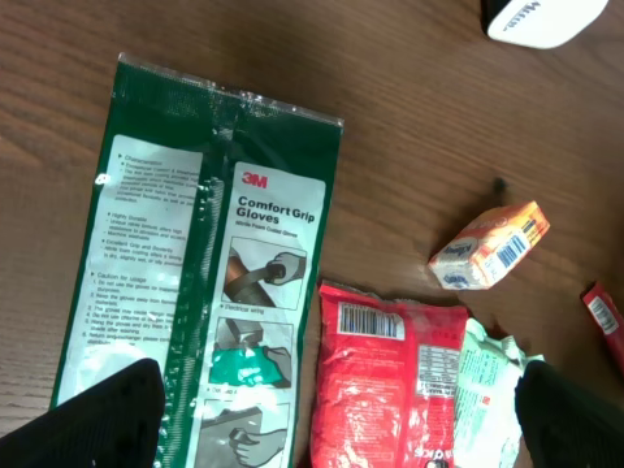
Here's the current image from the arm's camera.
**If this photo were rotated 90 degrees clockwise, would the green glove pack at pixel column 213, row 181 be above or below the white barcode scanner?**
Above.

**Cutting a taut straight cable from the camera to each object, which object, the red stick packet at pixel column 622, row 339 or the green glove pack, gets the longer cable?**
The red stick packet.

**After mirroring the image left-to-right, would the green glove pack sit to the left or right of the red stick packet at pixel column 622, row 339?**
Right.

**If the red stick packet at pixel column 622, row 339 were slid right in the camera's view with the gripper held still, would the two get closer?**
No.

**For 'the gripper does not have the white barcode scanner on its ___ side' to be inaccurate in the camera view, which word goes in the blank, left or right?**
Right.

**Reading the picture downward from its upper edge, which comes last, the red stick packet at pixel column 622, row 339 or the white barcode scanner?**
The red stick packet.

